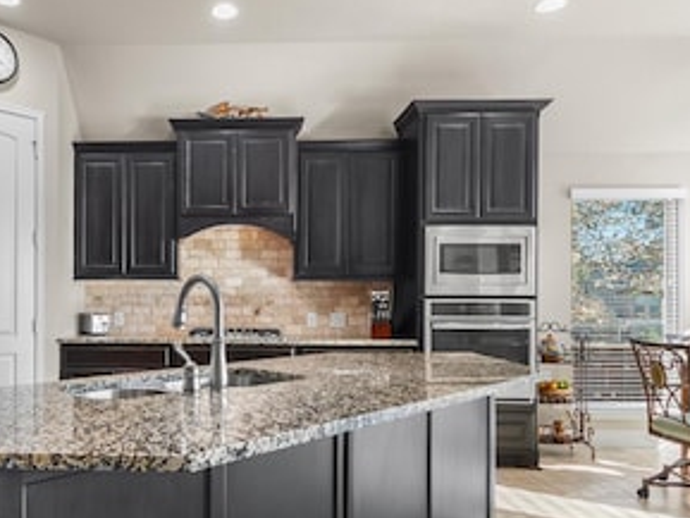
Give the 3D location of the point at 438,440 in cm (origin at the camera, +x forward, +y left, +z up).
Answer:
(274, -34, -70)

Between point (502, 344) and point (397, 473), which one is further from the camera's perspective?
point (502, 344)

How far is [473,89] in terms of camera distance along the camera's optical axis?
591 cm

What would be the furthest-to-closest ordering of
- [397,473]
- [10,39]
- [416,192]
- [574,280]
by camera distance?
[574,280]
[416,192]
[10,39]
[397,473]

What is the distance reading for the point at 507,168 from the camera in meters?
5.36

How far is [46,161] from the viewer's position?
4.74 metres

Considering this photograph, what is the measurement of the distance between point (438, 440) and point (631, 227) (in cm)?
441

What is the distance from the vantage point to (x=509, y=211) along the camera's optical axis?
17.6 ft

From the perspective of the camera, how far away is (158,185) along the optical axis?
17.6ft

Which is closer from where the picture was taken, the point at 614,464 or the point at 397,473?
the point at 397,473

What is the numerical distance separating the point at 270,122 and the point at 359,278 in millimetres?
1395

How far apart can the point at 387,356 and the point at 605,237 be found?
11.7 feet

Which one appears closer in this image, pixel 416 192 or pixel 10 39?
pixel 10 39

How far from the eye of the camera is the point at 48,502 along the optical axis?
133cm

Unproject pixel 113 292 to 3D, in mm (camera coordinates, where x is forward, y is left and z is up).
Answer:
(5540, 1939, -278)

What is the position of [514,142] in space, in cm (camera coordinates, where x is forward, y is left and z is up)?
(536, -117, 83)

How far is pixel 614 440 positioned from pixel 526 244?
198cm

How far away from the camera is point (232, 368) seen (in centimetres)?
293

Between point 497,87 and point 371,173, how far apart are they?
4.12 ft

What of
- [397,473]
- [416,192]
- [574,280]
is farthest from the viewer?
[574,280]

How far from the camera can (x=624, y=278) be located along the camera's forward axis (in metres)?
6.50

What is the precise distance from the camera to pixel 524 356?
17.5ft

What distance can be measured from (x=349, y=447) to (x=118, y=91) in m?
4.16
